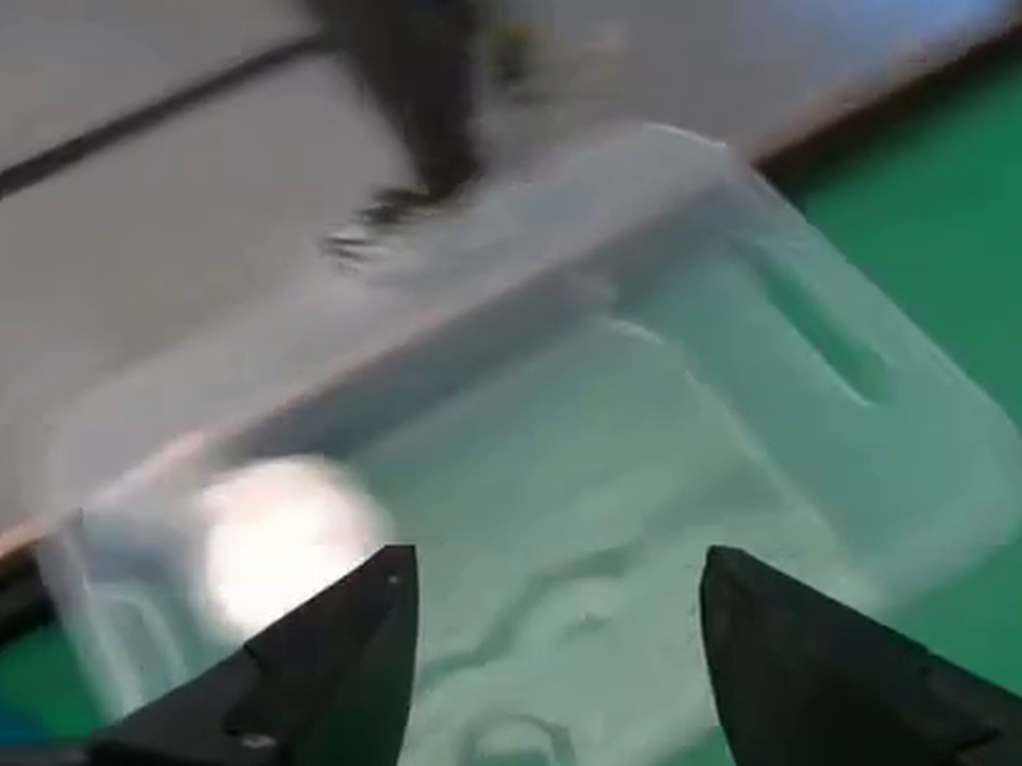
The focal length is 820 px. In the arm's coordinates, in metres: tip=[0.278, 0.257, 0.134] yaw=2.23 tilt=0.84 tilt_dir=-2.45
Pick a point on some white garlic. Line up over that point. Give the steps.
White garlic: pixel (285, 541)
Spot straight below the gripper: (545, 737)
Offset right in the image ≈ -0.067 m
Offset up in the image ≈ 0.042 m
Image right, in the arm's axes = (cos(yaw), sin(yaw)) = (cos(2.23), sin(2.23)) = (-0.612, 0.790)
Image up, in the arm's axes = (-sin(yaw), cos(yaw)) = (-0.790, -0.612)
Move = offset right * image right + offset up * image up = -0.067 * (-0.612, 0.790) + 0.042 * (-0.790, -0.612) = (0.008, -0.079) m
Target = tip + move = (0.278, 0.257) + (0.008, -0.079) = (0.286, 0.178) m
Distance to move = sqrt(0.008^2 + (-0.079)^2) = 0.079 m
Lined up before moving (within 0.02 m)? 0.079 >= 0.02, so no
